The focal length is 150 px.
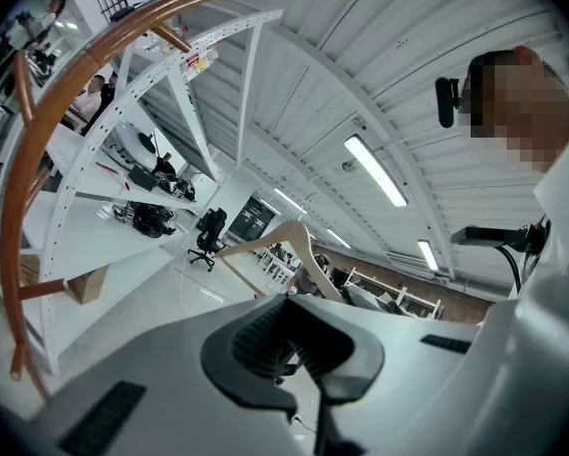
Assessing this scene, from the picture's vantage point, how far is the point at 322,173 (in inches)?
108.90

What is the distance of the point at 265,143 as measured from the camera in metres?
2.584

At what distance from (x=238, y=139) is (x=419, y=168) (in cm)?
203.8

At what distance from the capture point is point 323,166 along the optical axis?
256.7 centimetres

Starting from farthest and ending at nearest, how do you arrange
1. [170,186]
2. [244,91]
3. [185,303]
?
[185,303], [170,186], [244,91]

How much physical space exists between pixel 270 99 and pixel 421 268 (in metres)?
4.641

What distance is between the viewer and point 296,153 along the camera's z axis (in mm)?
2669

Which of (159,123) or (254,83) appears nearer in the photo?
(159,123)

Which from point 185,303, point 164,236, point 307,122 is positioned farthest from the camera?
point 307,122

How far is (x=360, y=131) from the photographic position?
4.871 feet

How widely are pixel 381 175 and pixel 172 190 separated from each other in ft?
6.668

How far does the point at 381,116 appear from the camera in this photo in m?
1.112

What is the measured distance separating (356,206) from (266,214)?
86.03 inches

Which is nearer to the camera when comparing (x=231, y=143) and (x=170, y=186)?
(x=170, y=186)

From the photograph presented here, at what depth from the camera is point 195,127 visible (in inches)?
24.89

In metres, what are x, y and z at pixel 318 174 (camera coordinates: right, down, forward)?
(0.676, -1.066, 2.867)

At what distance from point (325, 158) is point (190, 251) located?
2940mm

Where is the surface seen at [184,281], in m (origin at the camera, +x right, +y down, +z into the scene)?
(-1.350, 0.731, 1.780)

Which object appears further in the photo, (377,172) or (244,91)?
(377,172)

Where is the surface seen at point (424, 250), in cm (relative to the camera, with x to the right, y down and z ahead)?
(250.9, 42.1, 212.9)

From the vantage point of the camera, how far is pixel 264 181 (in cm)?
391.1

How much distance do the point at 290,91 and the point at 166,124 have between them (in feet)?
4.931

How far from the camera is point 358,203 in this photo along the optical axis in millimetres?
2893
